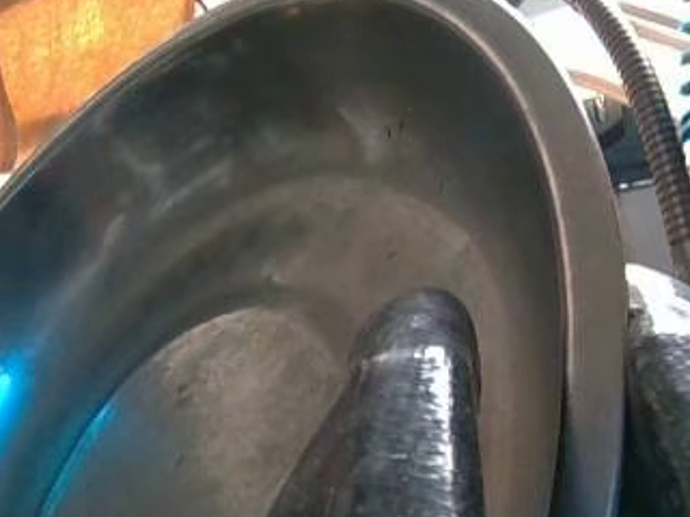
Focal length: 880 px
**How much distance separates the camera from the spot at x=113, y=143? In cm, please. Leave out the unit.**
20.9

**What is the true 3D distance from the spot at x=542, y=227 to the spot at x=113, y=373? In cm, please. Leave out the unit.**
13.1

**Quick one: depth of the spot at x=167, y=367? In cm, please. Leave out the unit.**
19.6

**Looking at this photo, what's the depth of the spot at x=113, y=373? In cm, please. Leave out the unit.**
20.8

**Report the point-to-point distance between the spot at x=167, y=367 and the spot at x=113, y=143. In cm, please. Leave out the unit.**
5.4

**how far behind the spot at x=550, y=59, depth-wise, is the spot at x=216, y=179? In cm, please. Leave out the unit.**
8.9

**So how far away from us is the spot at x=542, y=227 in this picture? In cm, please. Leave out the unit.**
10.8

